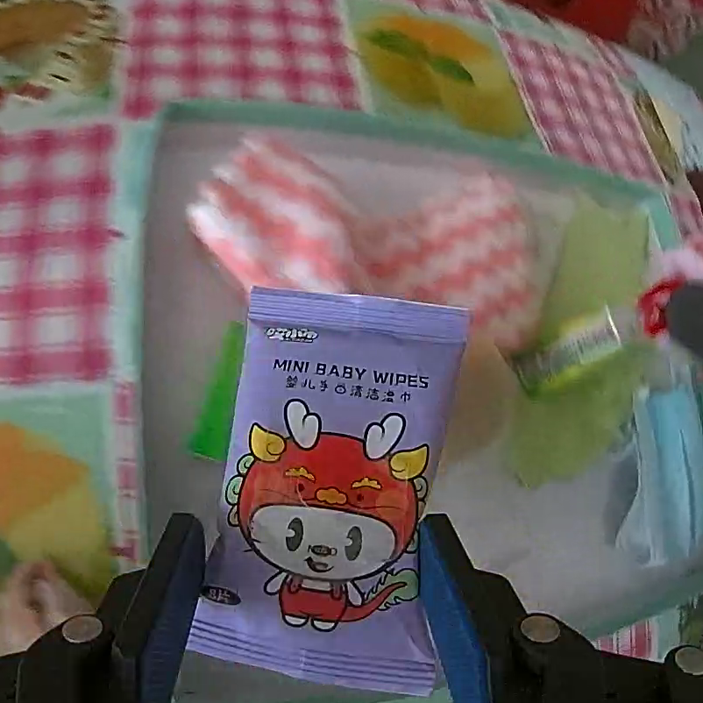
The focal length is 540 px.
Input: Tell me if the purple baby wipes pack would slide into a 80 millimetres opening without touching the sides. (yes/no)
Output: Yes.
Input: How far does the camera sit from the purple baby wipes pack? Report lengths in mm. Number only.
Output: 115
